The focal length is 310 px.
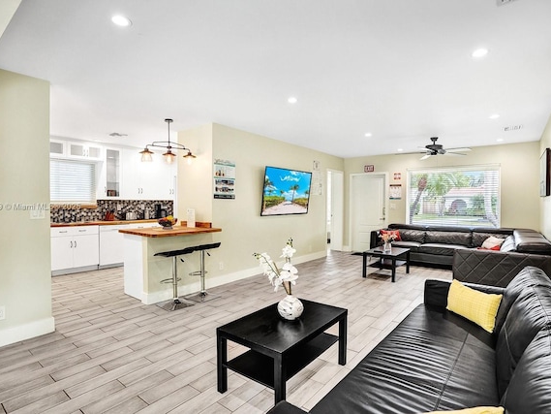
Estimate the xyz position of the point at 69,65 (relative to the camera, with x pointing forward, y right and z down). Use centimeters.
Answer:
(274, -184, -126)

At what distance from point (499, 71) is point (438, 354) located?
2.64 metres

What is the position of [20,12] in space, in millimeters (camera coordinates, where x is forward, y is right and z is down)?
(1972, -1642, -1254)

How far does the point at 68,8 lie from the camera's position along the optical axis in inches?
76.3

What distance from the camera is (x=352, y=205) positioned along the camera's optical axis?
27.5 feet

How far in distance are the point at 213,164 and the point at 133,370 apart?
9.84 ft

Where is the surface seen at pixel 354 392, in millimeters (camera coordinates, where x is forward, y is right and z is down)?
(1480, 372, 869)

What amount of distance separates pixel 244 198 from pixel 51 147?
3672mm

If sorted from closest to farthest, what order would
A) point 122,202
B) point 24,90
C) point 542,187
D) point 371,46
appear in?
1. point 371,46
2. point 24,90
3. point 542,187
4. point 122,202

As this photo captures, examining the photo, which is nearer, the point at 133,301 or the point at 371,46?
the point at 371,46

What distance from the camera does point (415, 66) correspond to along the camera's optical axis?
9.34 ft

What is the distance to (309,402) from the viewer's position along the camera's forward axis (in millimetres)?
2077

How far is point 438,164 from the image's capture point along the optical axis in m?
7.20

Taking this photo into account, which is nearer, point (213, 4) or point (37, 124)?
point (213, 4)

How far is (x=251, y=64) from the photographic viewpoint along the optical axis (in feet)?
9.10

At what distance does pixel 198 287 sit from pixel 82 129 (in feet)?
10.6

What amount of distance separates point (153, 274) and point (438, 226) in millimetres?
5988

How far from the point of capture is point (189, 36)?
7.53 feet

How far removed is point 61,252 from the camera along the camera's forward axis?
5.38m

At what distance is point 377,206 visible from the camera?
8.07 meters

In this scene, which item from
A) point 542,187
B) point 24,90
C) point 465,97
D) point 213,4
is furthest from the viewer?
point 542,187

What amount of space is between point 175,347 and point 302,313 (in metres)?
1.27

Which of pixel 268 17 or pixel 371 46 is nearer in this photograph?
pixel 268 17
